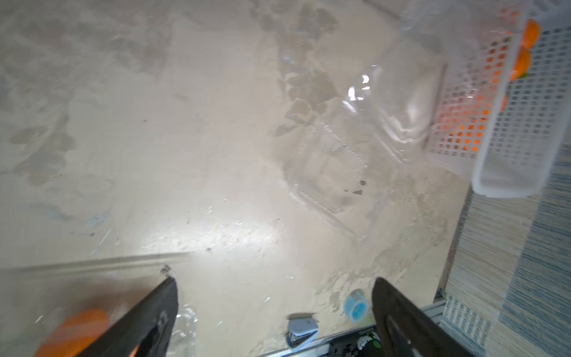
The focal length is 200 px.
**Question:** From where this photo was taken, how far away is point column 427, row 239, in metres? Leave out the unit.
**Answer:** 0.484

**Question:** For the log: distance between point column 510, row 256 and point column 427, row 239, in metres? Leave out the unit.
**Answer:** 0.184

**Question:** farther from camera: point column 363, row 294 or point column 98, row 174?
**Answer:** point column 363, row 294

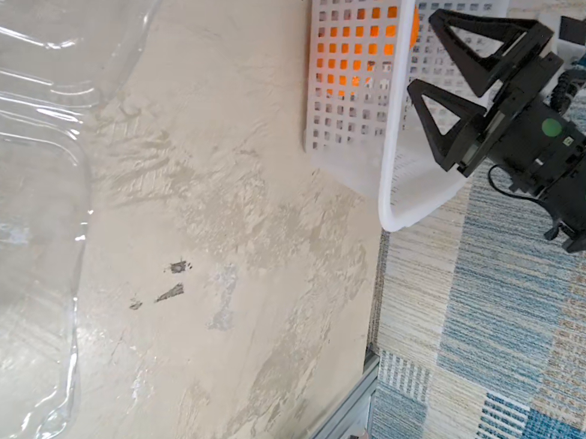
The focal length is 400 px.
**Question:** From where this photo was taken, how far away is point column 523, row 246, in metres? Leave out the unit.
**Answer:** 0.517

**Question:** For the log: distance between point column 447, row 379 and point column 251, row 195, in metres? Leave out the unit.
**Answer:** 0.486

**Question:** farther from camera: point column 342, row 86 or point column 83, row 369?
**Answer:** point column 342, row 86

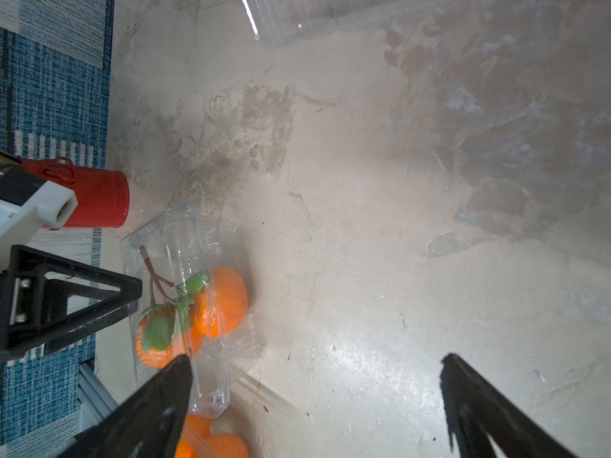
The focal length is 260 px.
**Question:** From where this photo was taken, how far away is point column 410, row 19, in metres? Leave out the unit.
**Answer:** 0.182

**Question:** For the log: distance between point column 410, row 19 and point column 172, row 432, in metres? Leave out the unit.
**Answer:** 0.255

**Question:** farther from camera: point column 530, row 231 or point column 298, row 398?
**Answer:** point column 298, row 398

